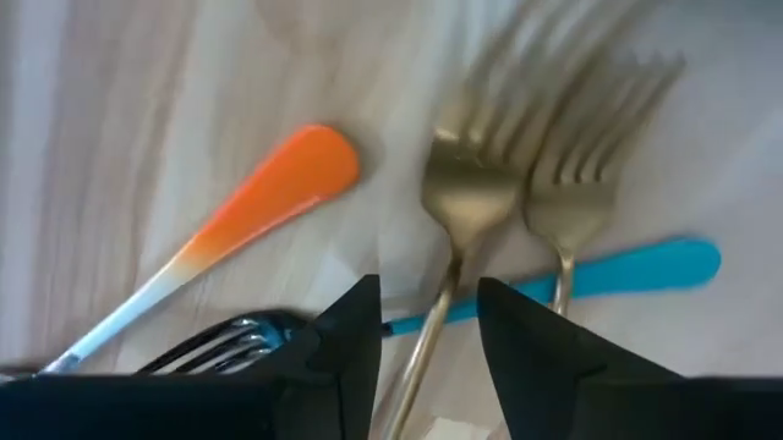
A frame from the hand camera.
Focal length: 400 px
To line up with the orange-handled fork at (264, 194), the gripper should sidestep left.
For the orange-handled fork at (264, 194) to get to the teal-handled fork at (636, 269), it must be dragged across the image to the right.
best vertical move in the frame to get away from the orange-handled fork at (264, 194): down
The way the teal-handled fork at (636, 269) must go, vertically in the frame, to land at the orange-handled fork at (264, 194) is up.
